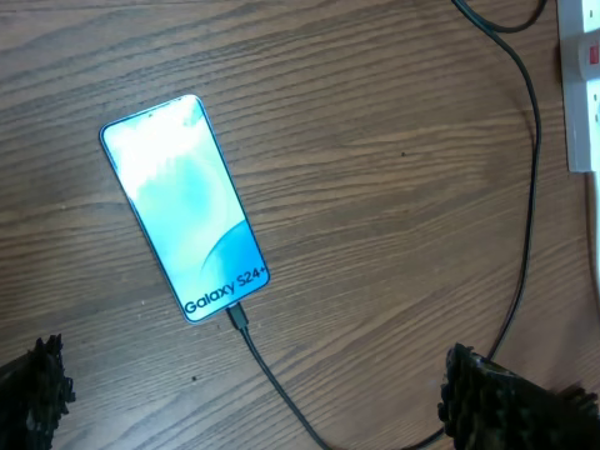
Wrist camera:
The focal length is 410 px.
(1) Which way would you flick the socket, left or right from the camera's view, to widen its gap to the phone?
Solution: right
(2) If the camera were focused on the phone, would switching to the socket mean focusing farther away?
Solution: yes
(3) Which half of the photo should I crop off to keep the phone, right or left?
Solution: right
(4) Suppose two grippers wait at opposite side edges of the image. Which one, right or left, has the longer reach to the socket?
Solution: left
